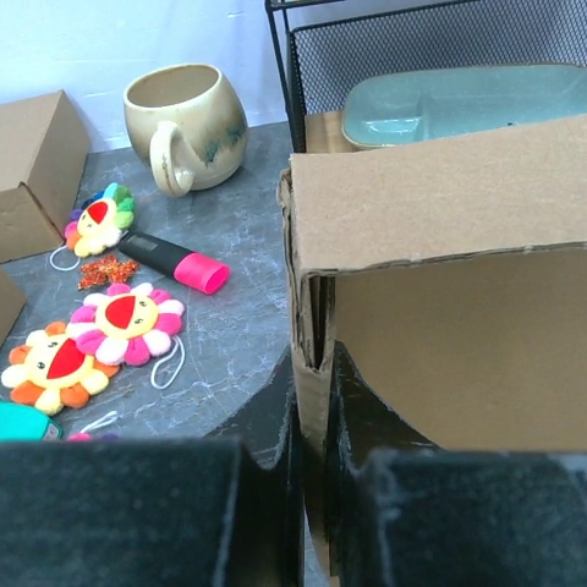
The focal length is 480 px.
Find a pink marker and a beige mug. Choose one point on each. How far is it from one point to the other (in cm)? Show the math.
Pink marker: at (190, 268), depth ~ 34.6 cm
Beige mug: at (187, 127), depth ~ 37.8 cm
Gap in the image plane ~ 11.4 cm
Depth gap = 37.8 - 34.6 = 3.2 cm
Straight-line distance = sqrt(gap in the image plane**2 + depth gap**2) = sqrt(11.4**2 + 3.2**2) = 11.8 cm
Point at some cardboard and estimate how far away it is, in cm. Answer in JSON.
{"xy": [5, 164], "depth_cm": 39.9}
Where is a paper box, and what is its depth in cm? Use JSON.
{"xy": [510, 278], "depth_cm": 15.3}
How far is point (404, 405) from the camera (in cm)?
17.9
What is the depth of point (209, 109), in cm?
38.1
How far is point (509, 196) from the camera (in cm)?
9.0
